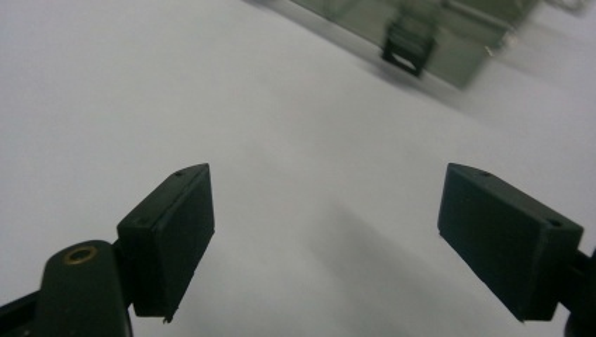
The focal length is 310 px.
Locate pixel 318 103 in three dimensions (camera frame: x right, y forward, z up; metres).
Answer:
(0.012, 0.174, 0.038)

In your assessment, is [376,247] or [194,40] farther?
[194,40]

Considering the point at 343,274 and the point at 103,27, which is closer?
the point at 343,274

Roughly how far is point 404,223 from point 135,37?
0.687 feet

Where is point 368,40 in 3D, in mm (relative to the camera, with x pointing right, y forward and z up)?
(45, 188, 80)

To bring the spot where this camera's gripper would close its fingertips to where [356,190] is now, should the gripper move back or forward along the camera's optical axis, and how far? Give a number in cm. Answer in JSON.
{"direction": "forward", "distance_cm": 3.8}

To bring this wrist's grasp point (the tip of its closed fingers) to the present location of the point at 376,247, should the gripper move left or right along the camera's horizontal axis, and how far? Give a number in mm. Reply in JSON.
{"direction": "right", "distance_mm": 27}

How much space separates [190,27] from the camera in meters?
0.208

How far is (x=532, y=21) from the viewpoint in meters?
0.188

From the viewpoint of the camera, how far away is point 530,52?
0.179 m

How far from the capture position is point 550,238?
0.063 m

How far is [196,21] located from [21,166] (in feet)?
0.451

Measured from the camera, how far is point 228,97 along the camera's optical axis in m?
0.180

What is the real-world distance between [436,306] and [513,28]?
0.421ft

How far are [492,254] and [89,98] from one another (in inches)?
8.65

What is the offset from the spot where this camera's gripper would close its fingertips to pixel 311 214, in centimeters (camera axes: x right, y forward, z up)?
(-0.2, 3.5, -1.3)

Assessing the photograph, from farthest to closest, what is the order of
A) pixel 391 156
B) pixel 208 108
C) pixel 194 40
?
pixel 194 40 → pixel 208 108 → pixel 391 156

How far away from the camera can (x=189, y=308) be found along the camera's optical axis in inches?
5.21

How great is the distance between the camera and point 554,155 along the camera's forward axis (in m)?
0.152

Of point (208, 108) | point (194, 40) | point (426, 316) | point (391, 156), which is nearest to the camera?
point (426, 316)

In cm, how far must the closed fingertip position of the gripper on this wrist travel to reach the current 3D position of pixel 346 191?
4.1

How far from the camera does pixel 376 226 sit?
142 mm

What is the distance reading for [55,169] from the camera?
0.168 m

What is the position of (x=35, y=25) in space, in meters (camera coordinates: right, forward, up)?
(-0.189, 0.220, 0.104)

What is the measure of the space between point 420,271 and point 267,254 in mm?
68

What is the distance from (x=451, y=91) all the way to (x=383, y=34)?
0.169 feet

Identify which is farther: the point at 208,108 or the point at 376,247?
the point at 208,108
